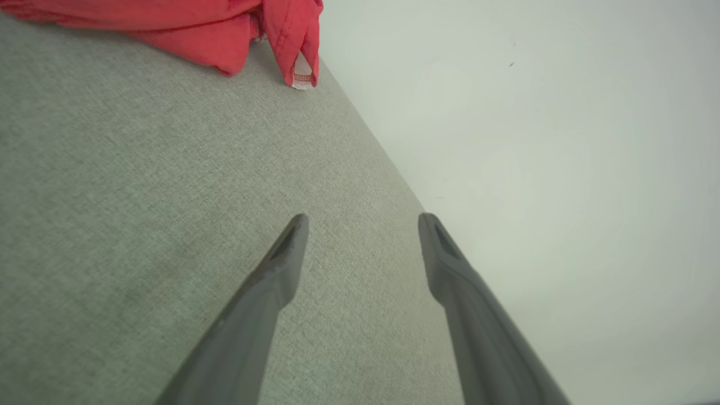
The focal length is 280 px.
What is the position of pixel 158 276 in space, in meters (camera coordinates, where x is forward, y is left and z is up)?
(0.131, 0.099, -0.029)

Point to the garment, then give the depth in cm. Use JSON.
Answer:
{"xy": [185, 23], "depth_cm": 16.2}

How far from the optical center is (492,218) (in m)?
0.668

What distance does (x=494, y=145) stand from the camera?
1.905 ft

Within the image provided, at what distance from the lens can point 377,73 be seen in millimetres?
542

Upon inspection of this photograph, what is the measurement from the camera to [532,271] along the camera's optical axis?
0.729 meters

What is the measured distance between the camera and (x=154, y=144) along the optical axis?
150mm

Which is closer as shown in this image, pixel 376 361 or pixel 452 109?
pixel 376 361

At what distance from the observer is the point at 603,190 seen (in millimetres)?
589

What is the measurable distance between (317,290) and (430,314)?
173 millimetres

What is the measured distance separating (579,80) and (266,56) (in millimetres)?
556

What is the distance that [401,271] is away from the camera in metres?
0.303

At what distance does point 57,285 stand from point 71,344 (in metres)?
0.024

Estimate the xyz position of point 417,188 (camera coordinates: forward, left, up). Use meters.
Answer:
(0.652, -0.134, 0.067)

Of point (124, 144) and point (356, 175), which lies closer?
point (124, 144)

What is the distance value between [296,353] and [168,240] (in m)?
0.100

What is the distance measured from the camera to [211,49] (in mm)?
183

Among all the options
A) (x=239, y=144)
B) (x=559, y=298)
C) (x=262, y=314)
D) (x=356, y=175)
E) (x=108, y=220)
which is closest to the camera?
(x=262, y=314)
